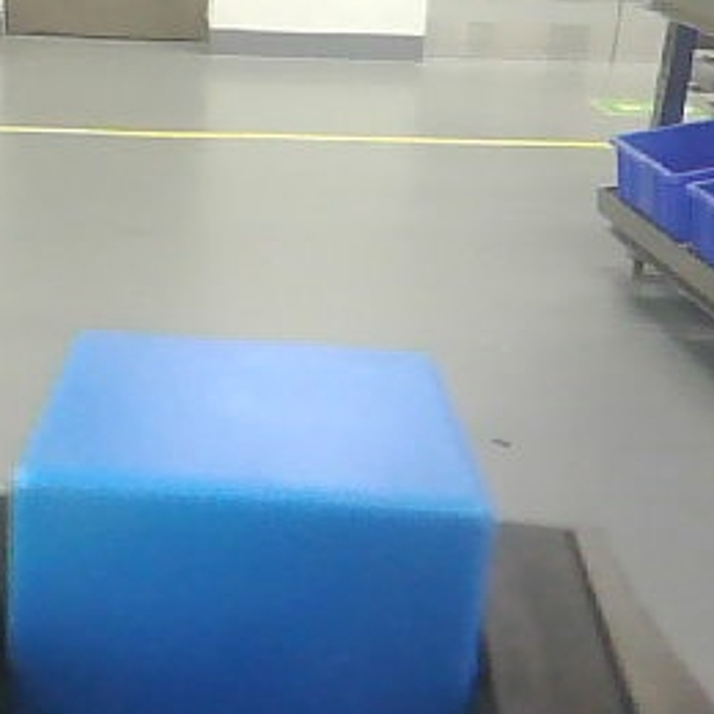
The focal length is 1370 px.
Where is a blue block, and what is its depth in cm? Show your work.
Location: (254, 525)
Edges: (8, 604), (479, 635)
Span in the image = √((479 - 8)² + (635 - 604)²) = 472 px
Real span ≈ 3.2 cm
Depth = focal length · real span / span in the image = 1370 · 3.2 / 472 = 9.3 cm
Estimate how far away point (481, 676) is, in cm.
9.5
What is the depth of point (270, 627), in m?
0.09
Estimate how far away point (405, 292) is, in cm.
308.8
